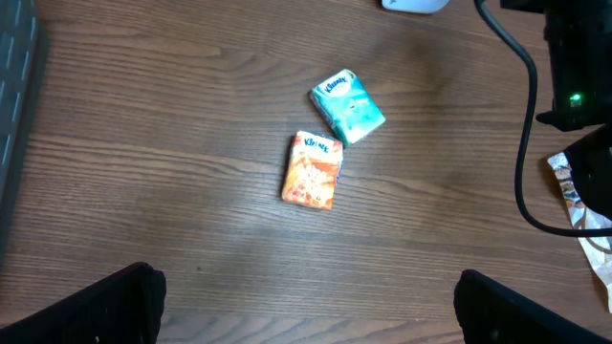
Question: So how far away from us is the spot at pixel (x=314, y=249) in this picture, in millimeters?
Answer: 339

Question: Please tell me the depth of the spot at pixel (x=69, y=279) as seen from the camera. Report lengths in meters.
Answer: 0.285

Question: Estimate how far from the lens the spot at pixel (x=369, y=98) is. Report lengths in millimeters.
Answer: 344

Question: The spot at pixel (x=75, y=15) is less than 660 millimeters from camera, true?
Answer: yes

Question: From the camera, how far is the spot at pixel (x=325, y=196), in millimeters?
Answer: 319

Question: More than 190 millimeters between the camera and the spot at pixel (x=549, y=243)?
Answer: yes

